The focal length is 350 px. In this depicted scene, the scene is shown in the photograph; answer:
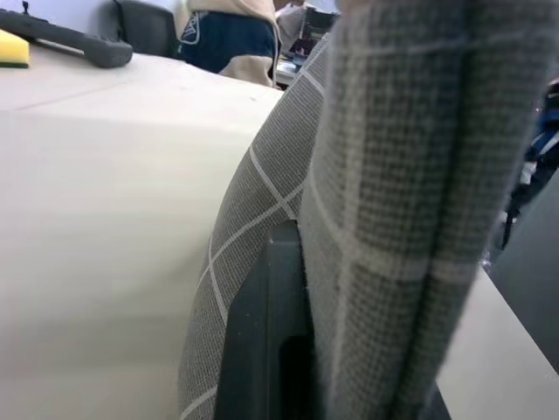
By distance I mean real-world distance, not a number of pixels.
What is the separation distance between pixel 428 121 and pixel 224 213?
83 mm

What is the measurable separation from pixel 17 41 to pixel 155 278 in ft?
1.317

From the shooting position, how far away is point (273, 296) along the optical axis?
6.2 cm

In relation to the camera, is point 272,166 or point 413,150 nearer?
point 413,150

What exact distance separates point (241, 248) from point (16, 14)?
0.615 m

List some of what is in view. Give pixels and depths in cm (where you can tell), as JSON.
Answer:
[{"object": "person", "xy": [231, 36]}, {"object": "plaid fabric", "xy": [393, 175], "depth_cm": 4.8}]

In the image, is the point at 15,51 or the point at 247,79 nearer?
the point at 15,51

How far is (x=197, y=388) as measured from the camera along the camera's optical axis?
0.293 feet

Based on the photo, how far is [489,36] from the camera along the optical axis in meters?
0.041

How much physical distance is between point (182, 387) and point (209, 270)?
3.4 centimetres

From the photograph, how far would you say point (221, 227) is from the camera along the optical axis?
0.381 feet

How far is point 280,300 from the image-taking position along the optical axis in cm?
6.1

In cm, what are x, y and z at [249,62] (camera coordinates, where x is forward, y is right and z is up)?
(92.7, -8.1, 40.2)

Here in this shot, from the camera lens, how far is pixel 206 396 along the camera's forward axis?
0.283 feet

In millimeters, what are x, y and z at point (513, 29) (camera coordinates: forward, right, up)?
(39, 27, 21)

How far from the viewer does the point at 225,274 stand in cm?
10.3

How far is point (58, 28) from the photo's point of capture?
0.495m
